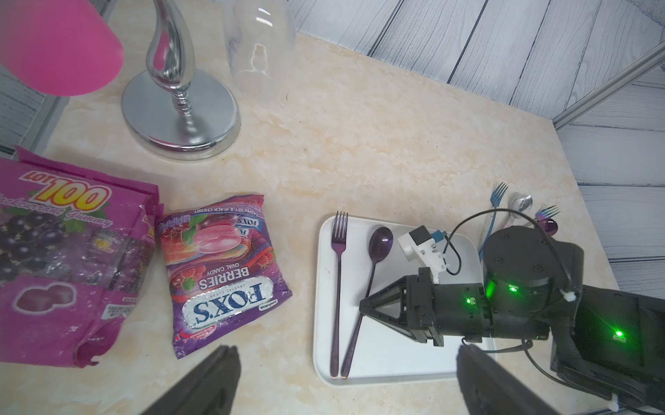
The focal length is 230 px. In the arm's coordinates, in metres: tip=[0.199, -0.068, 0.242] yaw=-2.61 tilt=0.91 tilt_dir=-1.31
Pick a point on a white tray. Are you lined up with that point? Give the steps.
White tray: at (388, 363)
Spot straight below the gripper: (279, 331)
Offset right in the image ~ 0.151 m
Offset up in the image ~ -0.039 m
Image right, in the arm's axes = (cos(yaw), sin(yaw)) = (cos(-2.61), sin(-2.61)) = (-0.862, -0.507)
Image up, in the arm's axes = (-sin(yaw), cos(yaw)) = (0.507, -0.862)
Move = offset right * image right + offset up * image up = 0.151 * (-0.862, -0.507) + (-0.039) * (0.507, -0.862) = (-0.150, -0.043) m
Target = tip + move = (0.199, -0.068) + (-0.150, -0.043) = (0.049, -0.111) m
Length of the move = sqrt((-0.150)**2 + (-0.043)**2) = 0.156 m
Lined up (within 0.02 m)? 0.156 >= 0.02, so no
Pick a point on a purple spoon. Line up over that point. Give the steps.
Purple spoon: at (374, 261)
Spot straight below the gripper: (279, 331)
Offset right in the image ~ 0.133 m
Offset up in the image ~ 0.091 m
Image right, in the arm's axes = (cos(yaw), sin(yaw)) = (cos(-2.61), sin(-2.61)) = (-0.862, -0.507)
Image up, in the arm's axes = (-sin(yaw), cos(yaw)) = (0.507, -0.862)
Move = offset right * image right + offset up * image up = 0.133 * (-0.862, -0.507) + 0.091 * (0.507, -0.862) = (-0.069, -0.146) m
Target = tip + move = (0.199, -0.068) + (-0.069, -0.146) = (0.130, -0.214) m
Length of the move = sqrt((-0.069)**2 + (-0.146)**2) = 0.161 m
Lined up already (within 0.02 m)? 0.161 >= 0.02, so no
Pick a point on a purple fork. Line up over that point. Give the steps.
Purple fork: at (338, 273)
Spot straight below the gripper: (279, 331)
Offset right in the image ~ 0.075 m
Offset up in the image ~ 0.071 m
Image right, in the arm's axes = (cos(yaw), sin(yaw)) = (cos(-2.61), sin(-2.61)) = (-0.862, -0.507)
Image up, in the arm's axes = (-sin(yaw), cos(yaw)) = (0.507, -0.862)
Move = offset right * image right + offset up * image up = 0.075 * (-0.862, -0.507) + 0.071 * (0.507, -0.862) = (-0.029, -0.099) m
Target = tip + move = (0.199, -0.068) + (-0.029, -0.099) = (0.170, -0.167) m
Length of the move = sqrt((-0.029)**2 + (-0.099)**2) = 0.103 m
Lined up already (within 0.02 m)? 0.103 >= 0.02, so no
